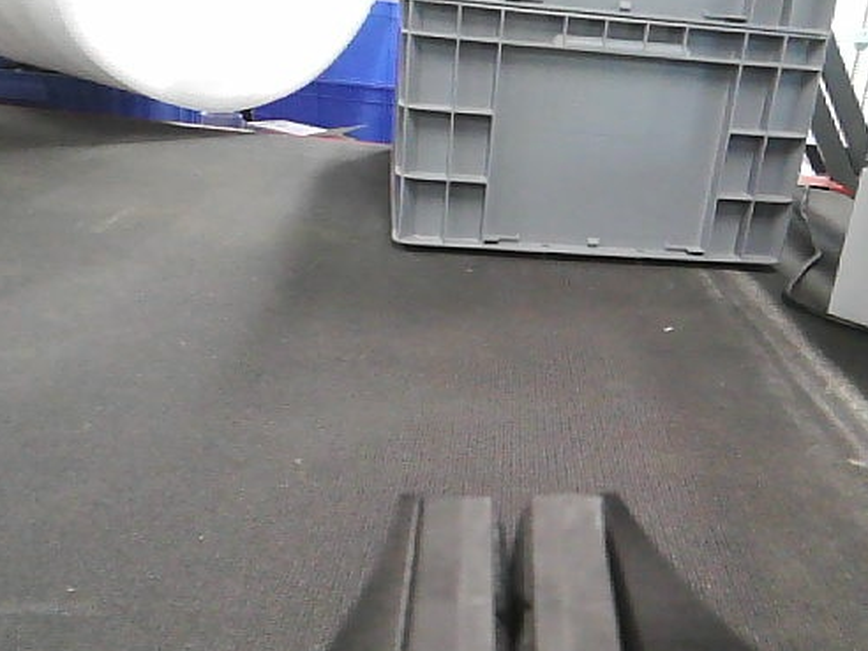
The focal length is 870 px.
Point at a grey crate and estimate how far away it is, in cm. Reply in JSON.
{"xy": [616, 90], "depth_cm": 82.6}
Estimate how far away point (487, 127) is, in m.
0.826
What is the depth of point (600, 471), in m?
0.477
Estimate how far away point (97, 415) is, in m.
0.485
